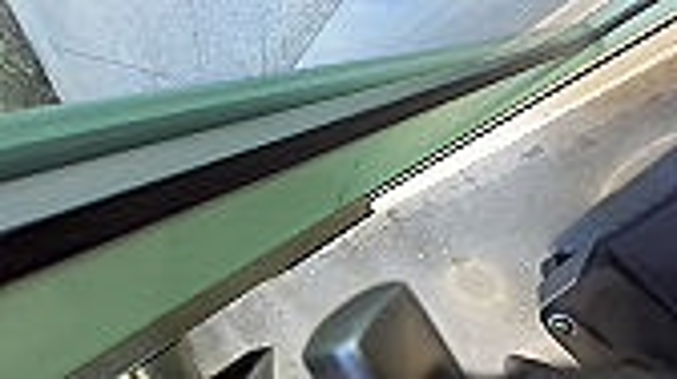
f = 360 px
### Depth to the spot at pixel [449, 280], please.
52.5 inches.

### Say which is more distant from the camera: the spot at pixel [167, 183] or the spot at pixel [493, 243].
The spot at pixel [493, 243].

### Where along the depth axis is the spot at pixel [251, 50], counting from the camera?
47.7 inches.

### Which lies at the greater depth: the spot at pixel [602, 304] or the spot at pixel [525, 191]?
The spot at pixel [525, 191].

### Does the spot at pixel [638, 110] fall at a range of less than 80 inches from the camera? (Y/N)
Y.

